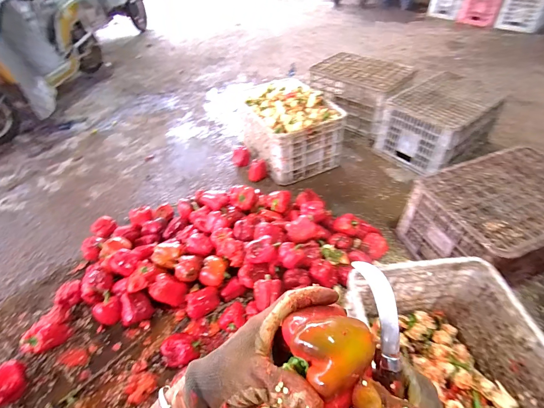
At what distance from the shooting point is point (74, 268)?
1.067 meters

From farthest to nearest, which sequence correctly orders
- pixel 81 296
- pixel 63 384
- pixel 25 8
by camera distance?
pixel 25 8, pixel 81 296, pixel 63 384

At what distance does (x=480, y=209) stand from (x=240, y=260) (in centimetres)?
72.6

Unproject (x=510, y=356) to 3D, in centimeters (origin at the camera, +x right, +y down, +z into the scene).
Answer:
(53.7, 34.4, 68.2)

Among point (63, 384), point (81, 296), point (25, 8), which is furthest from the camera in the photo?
point (25, 8)

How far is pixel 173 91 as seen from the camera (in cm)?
212.5

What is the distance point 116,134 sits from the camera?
1.757m

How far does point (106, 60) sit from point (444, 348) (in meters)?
2.737

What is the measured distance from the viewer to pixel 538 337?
0.608 meters

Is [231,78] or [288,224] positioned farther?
[231,78]

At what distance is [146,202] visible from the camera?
51.67 inches

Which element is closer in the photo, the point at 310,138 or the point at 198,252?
the point at 198,252

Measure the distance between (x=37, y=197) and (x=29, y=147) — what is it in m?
0.516

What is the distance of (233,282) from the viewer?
0.943 meters

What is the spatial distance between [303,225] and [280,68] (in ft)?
5.428

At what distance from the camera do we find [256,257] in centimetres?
93.2

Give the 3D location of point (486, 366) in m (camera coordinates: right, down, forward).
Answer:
(0.544, 0.411, 0.768)

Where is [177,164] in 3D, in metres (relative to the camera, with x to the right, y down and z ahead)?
(-0.479, -0.200, 1.532)

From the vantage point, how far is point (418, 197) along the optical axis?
97.7cm

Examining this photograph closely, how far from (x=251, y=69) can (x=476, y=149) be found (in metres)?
1.659

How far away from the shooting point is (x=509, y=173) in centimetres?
98.0

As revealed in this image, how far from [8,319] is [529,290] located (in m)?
1.646

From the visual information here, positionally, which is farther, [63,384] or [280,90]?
[280,90]
